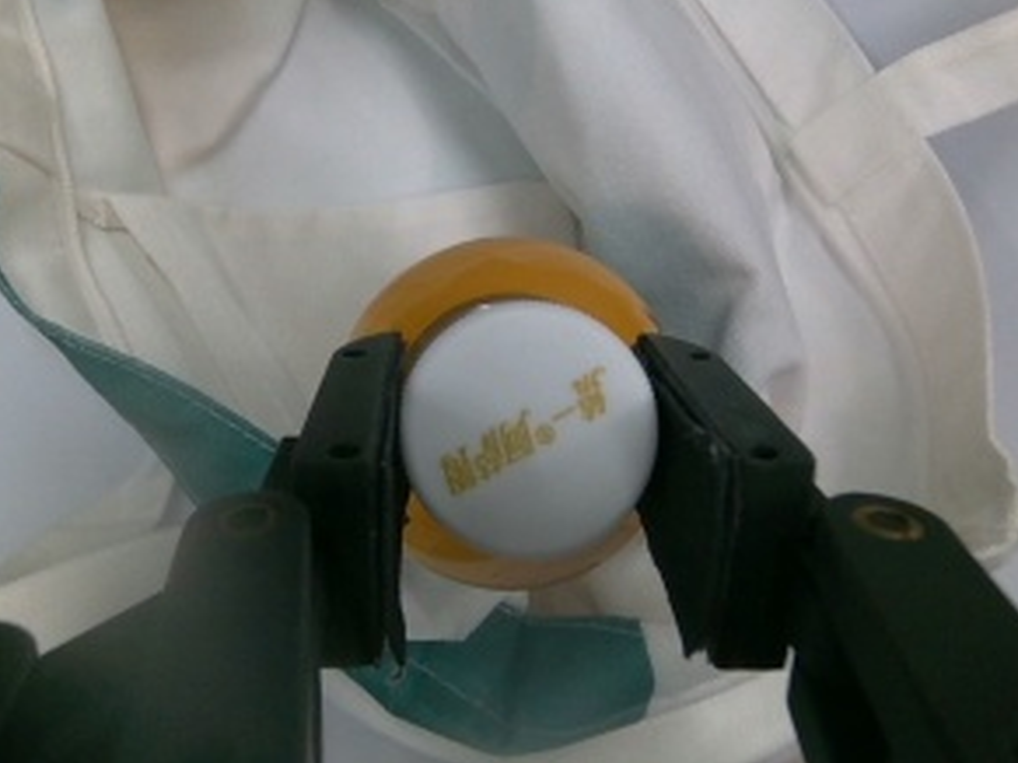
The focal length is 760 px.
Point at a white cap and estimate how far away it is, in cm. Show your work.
Position in the image: (529, 407)
Edge pixels: (529, 302), (529, 558)
Apparent span = 558 − 302 = 256 px
True span ≈ 3.0 cm
Depth = focal length × true span ÷ apparent span = 760 × 3.0 ÷ 256 = 8.9 cm
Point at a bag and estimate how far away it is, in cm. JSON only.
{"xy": [253, 110], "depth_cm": 25.1}
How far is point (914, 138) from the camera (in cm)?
19.6
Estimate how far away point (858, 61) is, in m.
0.207
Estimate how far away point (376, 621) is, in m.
0.076
